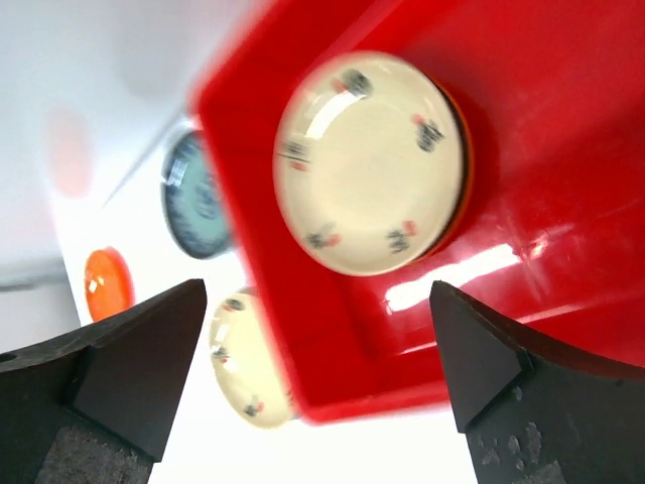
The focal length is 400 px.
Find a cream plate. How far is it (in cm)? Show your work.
Position in the image: (370, 158)
Edge pixels: (370, 52), (370, 274)
Size in pixels = 274 - 52 = 222 px
Real size ≈ 15.0 cm
Distance from the camera = focal length × real size / size in pixels = 400 × 15.0 / 222 = 27.0 cm
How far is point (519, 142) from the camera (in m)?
0.253
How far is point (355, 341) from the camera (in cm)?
34.2
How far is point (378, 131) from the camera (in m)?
0.278
